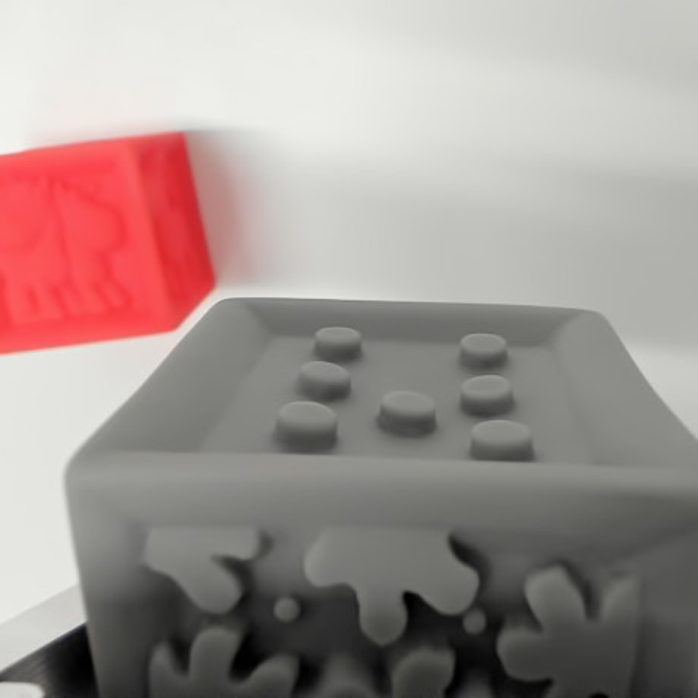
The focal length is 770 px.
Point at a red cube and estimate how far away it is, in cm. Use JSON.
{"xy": [82, 238], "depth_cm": 21.5}
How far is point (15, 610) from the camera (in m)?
0.307
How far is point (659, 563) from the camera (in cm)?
7.2
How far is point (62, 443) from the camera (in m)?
0.287
